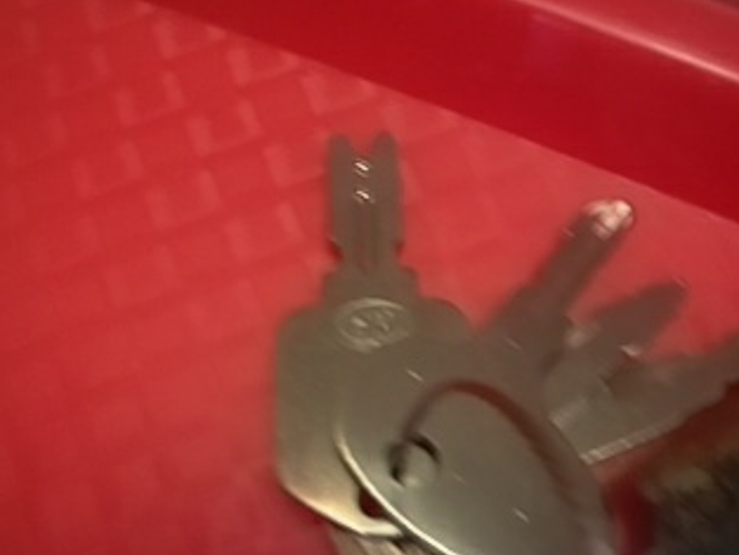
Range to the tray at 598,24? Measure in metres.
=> Roughly 0.094 m from the viewpoint.
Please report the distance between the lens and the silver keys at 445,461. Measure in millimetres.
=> It's 83 mm away.
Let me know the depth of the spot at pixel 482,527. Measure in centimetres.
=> I'd estimate 8.0 cm.
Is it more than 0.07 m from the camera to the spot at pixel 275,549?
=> yes
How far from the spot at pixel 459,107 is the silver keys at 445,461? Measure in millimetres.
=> Roughly 49 mm in a straight line.
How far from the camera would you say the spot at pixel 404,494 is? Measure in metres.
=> Looks like 0.081 m.
